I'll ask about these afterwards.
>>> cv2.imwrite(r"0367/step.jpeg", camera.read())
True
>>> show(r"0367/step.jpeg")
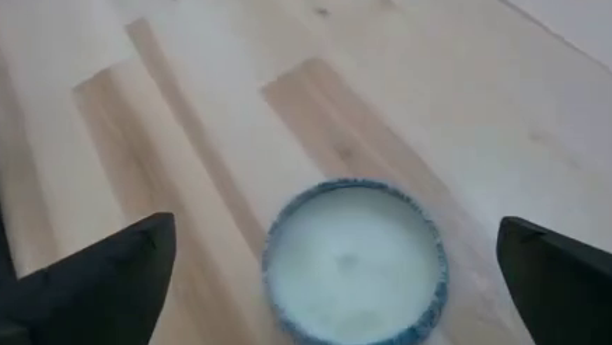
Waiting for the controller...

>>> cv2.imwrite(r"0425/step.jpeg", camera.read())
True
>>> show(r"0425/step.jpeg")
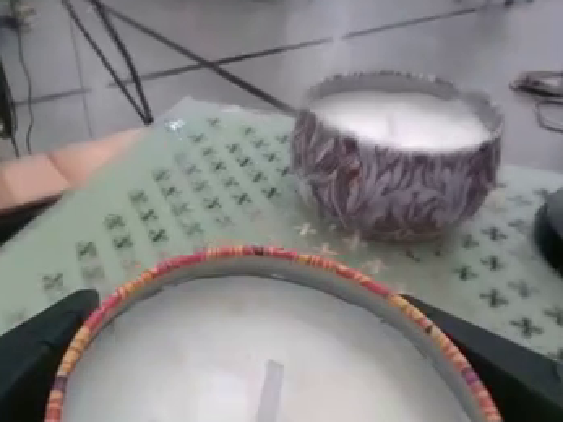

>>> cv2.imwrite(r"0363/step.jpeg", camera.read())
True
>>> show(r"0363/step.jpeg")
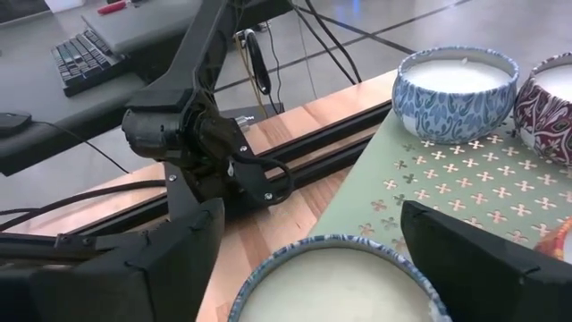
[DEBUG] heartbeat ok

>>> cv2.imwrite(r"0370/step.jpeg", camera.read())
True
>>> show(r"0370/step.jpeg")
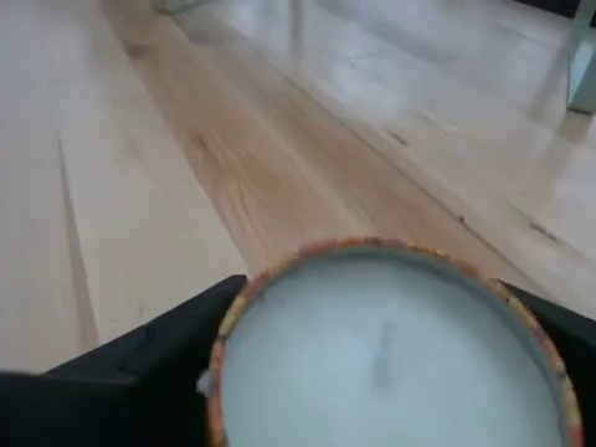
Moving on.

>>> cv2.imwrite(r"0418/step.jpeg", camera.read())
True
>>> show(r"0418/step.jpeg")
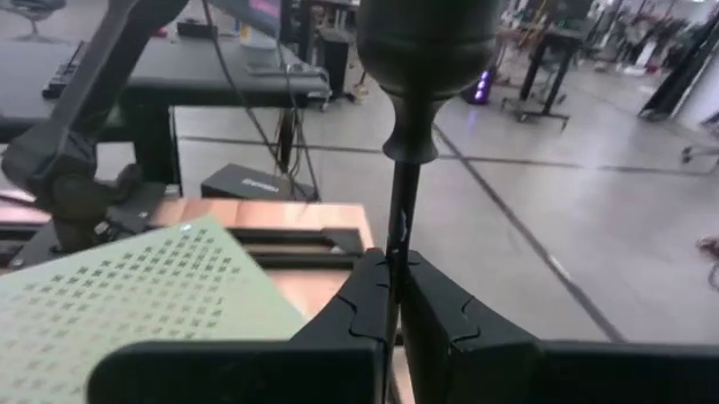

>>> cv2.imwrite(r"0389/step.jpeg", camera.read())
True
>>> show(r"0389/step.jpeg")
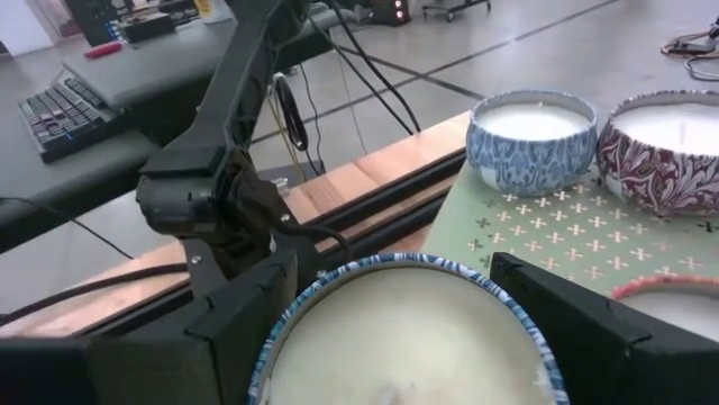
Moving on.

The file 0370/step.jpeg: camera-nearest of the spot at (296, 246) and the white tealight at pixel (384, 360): the white tealight at pixel (384, 360)
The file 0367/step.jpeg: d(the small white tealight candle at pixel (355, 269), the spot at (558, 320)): 78 mm
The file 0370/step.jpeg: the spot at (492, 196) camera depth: 157 mm
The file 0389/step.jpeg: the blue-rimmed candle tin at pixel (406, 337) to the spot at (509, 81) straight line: 2964 mm
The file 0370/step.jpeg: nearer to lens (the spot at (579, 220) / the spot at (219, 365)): the spot at (219, 365)
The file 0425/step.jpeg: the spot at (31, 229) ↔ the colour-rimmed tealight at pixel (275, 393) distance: 110 mm
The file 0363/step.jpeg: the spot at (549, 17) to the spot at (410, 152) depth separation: 2291 mm
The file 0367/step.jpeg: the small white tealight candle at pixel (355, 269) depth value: 160 mm
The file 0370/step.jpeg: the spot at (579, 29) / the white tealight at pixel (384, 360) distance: 404 mm
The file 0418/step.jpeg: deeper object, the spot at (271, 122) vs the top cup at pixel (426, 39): the spot at (271, 122)
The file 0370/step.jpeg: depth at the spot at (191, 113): 204 mm
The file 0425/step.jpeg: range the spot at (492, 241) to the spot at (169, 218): 101 mm
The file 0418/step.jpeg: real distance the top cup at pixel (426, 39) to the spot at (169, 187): 664 mm
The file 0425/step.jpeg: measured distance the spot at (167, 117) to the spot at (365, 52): 3477 mm
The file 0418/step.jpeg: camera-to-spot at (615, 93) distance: 5474 mm
